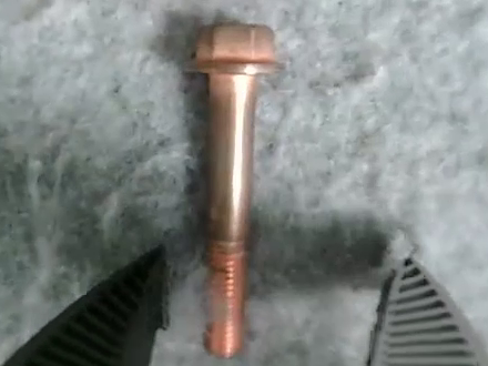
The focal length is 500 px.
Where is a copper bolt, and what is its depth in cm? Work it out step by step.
Position in the image: (230, 200)
Endpoints: (235, 23), (235, 353)
Size in the image = 353 − 23 = 330 px
True size ≈ 7.0 cm
Depth = focal length × true size ÷ size in the image = 500 × 7.0 ÷ 330 = 10.6 cm
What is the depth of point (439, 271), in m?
0.116
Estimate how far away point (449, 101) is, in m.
0.109
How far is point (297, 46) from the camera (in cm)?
10.7
